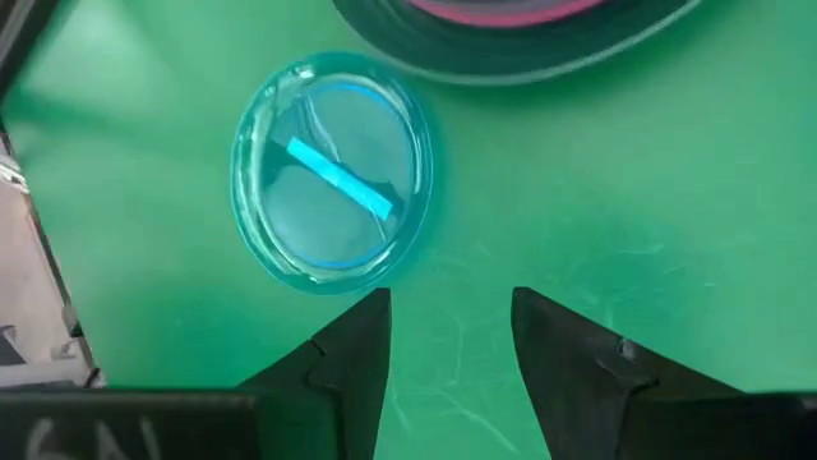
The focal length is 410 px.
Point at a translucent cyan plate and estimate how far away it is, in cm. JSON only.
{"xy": [333, 171], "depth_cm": 28.4}
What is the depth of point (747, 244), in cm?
19.0
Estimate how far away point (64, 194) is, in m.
0.421
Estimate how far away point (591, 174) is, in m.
0.218
